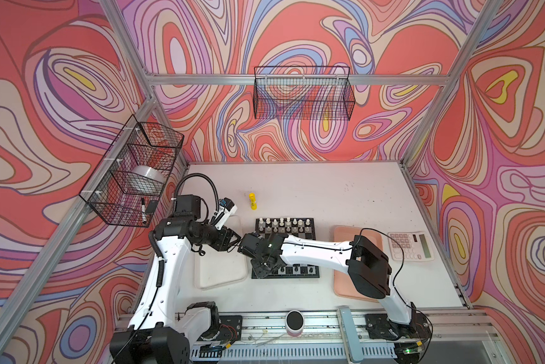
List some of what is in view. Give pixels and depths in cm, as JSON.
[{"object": "clear tape roll", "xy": [154, 173], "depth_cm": 74.6}, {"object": "black pink round speaker", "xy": [294, 320], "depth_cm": 71.8}, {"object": "yellow glue stick", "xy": [252, 195], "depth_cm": 98.5}, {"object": "grey blue rail bracket", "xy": [349, 335], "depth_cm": 69.0}]
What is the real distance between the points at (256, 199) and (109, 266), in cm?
59.4
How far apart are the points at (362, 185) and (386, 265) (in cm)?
64.5
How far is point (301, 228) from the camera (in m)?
0.948
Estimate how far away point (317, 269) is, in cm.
85.6
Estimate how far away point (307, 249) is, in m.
0.560
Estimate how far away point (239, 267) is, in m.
0.882
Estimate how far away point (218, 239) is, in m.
0.669
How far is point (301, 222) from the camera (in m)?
0.969
